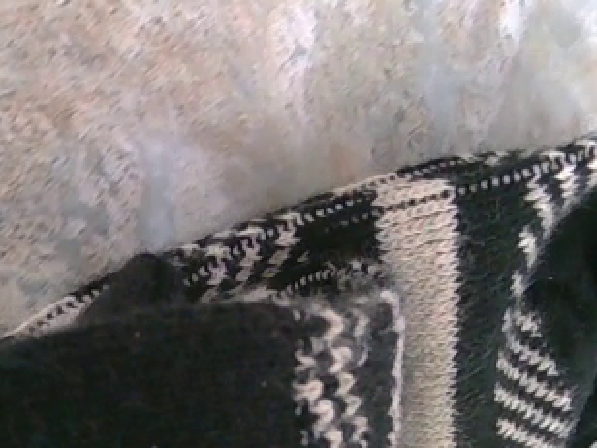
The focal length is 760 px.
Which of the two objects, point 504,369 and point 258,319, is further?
point 504,369

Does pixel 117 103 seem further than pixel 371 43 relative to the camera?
No

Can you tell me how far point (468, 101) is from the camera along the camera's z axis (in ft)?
0.43

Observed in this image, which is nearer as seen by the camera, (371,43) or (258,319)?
(258,319)

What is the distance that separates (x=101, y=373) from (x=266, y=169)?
51 mm

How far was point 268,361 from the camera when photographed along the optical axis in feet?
0.22

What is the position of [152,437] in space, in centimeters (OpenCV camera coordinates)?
(-1.2, 1.8, 6.2)

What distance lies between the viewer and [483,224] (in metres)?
0.11

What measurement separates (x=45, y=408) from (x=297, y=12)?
65mm

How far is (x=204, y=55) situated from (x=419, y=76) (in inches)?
1.54

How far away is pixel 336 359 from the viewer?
0.07m

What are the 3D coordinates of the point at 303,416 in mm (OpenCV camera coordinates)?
(0, 17, 67)

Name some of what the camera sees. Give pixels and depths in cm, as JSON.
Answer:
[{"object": "black striped sock", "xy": [454, 317], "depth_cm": 11.1}]

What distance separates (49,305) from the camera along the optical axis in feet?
0.30

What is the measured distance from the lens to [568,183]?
0.11 m

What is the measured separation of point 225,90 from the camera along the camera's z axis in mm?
100

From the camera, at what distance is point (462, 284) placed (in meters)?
0.11

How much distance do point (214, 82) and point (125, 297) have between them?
0.03 metres
